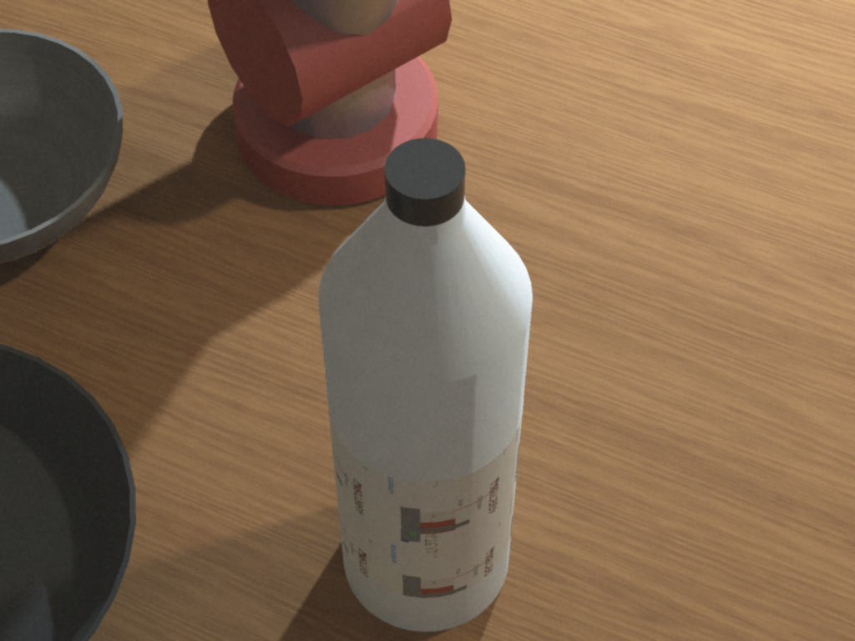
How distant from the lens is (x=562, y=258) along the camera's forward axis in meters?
0.95

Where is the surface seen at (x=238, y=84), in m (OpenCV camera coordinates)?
(-0.120, -0.149, 0.985)

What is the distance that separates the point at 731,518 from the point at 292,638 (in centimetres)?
24.4

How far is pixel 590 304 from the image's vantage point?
926 millimetres

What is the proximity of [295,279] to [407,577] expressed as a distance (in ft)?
0.81

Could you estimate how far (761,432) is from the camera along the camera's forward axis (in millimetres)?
874

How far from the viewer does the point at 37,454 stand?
861 millimetres

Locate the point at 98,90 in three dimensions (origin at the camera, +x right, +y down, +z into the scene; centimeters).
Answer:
(-20.4, -14.3, 96.6)

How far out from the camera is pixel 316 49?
868mm

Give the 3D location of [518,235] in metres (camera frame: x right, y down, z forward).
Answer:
(0.056, -0.052, 0.957)

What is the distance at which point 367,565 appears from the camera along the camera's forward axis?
0.77m

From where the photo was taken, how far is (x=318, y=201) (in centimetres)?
96.4

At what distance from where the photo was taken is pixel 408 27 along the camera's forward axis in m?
0.90

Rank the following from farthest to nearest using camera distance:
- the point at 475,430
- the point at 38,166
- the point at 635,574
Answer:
the point at 38,166
the point at 635,574
the point at 475,430

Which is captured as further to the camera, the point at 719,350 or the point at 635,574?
the point at 719,350

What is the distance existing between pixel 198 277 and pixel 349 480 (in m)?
0.27

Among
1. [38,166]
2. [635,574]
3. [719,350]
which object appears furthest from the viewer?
[38,166]

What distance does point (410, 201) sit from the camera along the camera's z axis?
22.48 inches

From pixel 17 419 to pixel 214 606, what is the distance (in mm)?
160

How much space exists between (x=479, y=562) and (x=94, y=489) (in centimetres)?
22.0

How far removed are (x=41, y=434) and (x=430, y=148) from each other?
0.38m

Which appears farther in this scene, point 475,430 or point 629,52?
point 629,52

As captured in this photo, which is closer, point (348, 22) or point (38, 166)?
point (348, 22)
